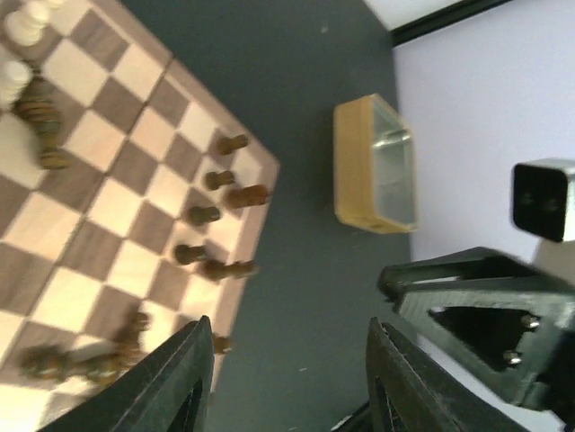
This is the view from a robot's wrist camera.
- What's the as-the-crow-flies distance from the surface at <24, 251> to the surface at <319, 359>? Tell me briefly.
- Around 346 millimetres.
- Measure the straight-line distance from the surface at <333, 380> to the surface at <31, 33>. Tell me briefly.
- That's roughly 456 millimetres.
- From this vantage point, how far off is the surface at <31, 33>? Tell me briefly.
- Depth: 189 millimetres.
